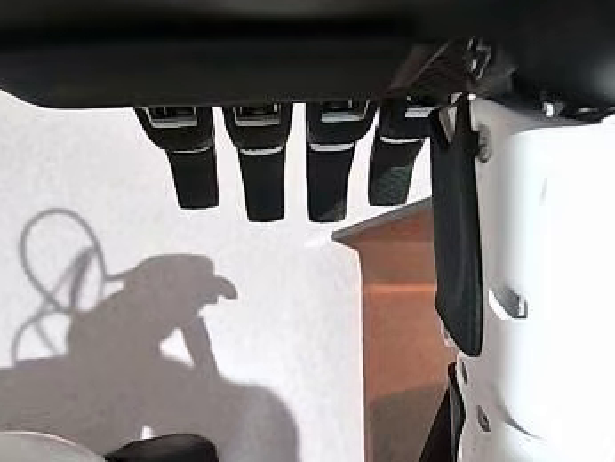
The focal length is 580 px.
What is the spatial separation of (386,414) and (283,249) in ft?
0.726

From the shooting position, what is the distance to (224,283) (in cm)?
63.6

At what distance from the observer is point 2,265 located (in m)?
0.579

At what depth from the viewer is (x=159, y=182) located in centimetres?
65.0

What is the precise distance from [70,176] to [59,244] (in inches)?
3.04

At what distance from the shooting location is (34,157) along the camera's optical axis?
2.035 ft

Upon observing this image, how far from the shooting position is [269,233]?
0.668 m

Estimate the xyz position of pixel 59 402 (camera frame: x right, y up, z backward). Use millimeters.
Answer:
(-247, -171, -556)

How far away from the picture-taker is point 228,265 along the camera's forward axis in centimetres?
64.4

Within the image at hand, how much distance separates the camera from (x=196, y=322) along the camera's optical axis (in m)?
0.615

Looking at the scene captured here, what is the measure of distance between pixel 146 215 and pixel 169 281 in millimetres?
79

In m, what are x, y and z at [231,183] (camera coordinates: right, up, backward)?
(-0.090, 0.054, -0.673)

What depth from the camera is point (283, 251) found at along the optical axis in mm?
667

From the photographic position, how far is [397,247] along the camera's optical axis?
708 millimetres

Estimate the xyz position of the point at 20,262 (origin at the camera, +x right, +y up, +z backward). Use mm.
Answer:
(-297, -33, -584)
